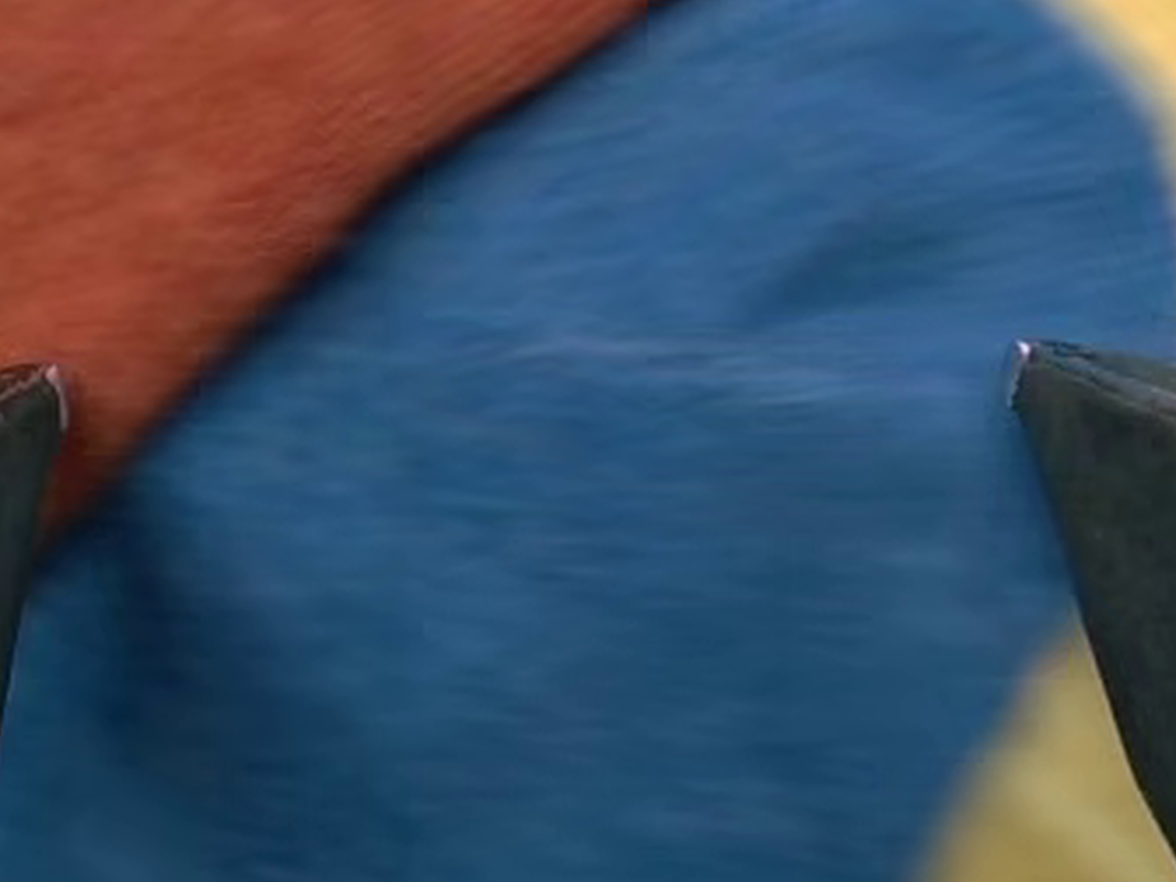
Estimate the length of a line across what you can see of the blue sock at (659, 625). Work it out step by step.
Physical size ≈ 6.2 cm
Edge pixels: (205, 389), (960, 781)
Size in pixels = √((960 − 205)² + (781 − 389)²) = 851 px
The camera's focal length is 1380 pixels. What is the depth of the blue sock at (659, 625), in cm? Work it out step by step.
Distance = focal length × physical size / size in pixels = 1380 × 6.2 / 851 = 10.1 cm
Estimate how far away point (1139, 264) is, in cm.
11.4
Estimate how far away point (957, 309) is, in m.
0.110
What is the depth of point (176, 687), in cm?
10.1
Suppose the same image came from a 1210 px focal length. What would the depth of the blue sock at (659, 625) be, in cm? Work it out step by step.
Distance = focal length × physical size / size in pixels = 1210 × 6.2 / 851 = 8.8 cm
